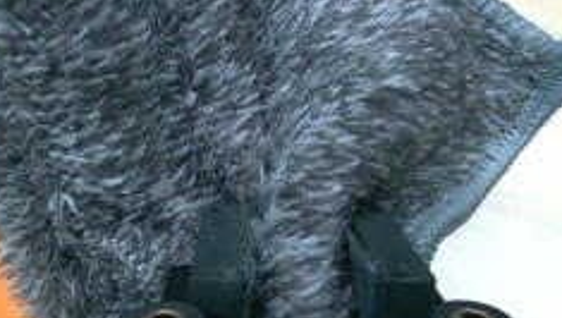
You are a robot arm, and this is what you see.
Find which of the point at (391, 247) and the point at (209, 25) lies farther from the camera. The point at (209, 25).
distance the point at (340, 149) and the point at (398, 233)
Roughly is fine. 2 centimeters.
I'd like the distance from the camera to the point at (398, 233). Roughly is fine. 9 centimeters.
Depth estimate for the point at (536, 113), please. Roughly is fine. 13 centimeters.
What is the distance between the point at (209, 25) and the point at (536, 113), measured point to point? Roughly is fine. 8 centimeters.
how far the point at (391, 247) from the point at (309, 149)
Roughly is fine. 2 centimeters.
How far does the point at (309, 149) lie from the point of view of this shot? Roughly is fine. 9 centimeters.
